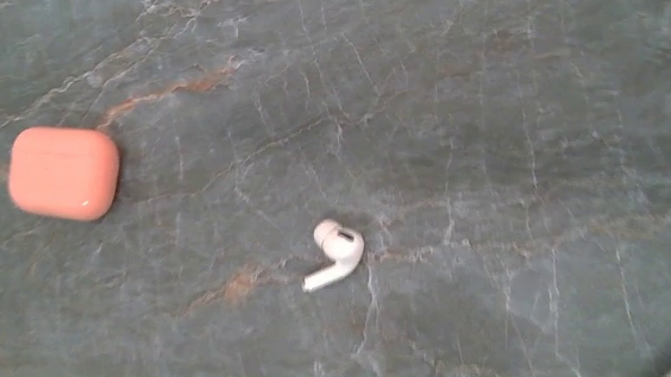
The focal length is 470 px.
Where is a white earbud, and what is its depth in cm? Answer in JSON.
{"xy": [340, 243], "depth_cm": 18.7}
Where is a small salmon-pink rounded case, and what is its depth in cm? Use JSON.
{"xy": [62, 171], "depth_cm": 22.4}
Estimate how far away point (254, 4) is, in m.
0.219
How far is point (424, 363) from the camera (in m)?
0.188
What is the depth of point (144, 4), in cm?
23.8
